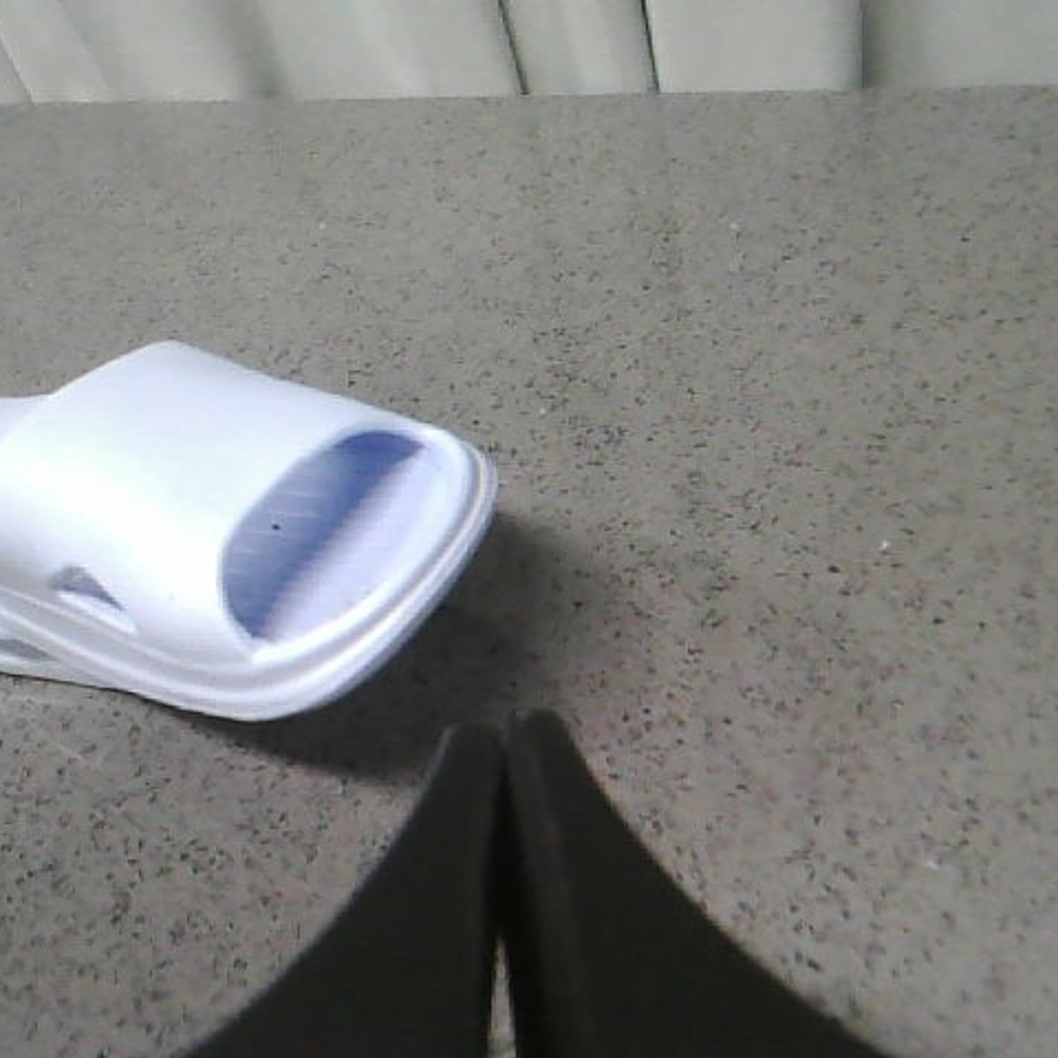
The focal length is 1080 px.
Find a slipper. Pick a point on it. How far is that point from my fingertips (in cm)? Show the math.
Where the fingertips would meet: at (512, 799), depth ≈ 11.7 cm
Slipper: at (201, 534), depth ≈ 24.6 cm
Forward = object depth - fingertip depth = 24.6 - 11.7 = 12.9 cm
Right of the fingertips ≈ -7.0 cm
Down from the fingertips ≈ -2.5 cm
Total distance = √(forward² + right² + down²) = √(12.9² + (-7.0)² + (-2.5)²) = 14.9 cm
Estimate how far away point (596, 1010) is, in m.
0.064
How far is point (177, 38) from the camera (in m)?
0.639
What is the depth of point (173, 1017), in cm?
25.8
